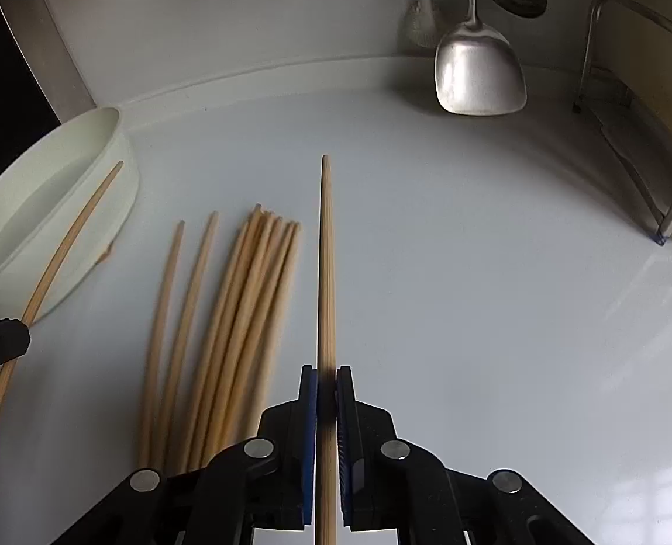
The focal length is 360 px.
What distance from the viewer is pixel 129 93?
0.418 metres

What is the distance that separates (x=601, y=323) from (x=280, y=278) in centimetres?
21.3

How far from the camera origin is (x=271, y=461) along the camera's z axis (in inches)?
2.67

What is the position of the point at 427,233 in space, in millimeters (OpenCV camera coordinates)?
(63, -27, 242)

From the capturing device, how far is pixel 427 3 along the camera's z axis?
292 mm

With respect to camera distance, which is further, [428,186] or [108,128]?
[108,128]

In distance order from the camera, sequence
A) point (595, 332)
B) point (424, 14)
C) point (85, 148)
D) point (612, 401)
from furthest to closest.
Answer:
1. point (85, 148)
2. point (424, 14)
3. point (595, 332)
4. point (612, 401)

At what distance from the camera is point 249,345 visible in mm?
204

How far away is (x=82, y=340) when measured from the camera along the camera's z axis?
228 mm

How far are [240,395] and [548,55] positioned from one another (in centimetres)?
46.4

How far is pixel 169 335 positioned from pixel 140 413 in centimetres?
5.7

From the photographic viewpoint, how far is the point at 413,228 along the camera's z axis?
0.246m

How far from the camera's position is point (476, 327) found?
195mm

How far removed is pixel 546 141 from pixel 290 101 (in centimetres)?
28.9

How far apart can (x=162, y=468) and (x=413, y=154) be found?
302mm

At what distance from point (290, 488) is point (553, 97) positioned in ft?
1.562

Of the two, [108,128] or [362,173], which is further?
[108,128]

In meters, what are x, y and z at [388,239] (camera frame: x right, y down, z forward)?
(0.036, -0.023, 0.243)

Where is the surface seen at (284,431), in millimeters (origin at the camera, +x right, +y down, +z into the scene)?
(-13, 39, 82)

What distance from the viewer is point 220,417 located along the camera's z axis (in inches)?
6.91

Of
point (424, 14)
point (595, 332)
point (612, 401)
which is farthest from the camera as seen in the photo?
point (424, 14)

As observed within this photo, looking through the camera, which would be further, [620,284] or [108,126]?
[108,126]

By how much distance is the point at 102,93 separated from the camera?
0.413 metres
